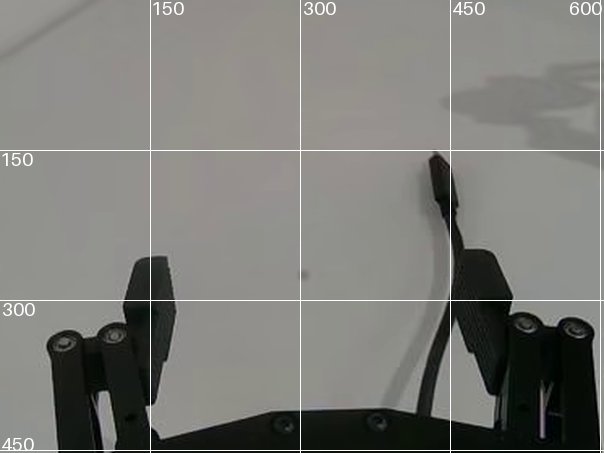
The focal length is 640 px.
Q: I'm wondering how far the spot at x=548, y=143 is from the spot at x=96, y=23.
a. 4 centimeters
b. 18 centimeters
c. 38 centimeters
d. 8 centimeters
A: c. 38 centimeters
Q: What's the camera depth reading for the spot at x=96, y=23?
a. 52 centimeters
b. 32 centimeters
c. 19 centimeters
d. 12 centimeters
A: a. 52 centimeters
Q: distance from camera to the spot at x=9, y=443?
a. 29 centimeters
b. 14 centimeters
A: a. 29 centimeters
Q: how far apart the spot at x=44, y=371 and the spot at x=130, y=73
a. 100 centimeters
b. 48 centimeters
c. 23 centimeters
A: c. 23 centimeters
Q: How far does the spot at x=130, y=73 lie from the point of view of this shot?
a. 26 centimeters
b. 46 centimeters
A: b. 46 centimeters
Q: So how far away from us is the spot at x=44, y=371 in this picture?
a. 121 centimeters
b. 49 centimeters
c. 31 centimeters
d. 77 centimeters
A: c. 31 centimeters
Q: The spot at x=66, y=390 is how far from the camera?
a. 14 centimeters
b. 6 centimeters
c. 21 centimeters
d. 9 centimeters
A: a. 14 centimeters
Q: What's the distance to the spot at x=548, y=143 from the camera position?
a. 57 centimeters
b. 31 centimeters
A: b. 31 centimeters
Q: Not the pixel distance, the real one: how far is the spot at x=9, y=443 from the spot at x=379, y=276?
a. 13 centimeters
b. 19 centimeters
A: b. 19 centimeters
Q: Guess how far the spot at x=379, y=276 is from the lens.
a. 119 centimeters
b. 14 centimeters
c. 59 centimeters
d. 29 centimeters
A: d. 29 centimeters
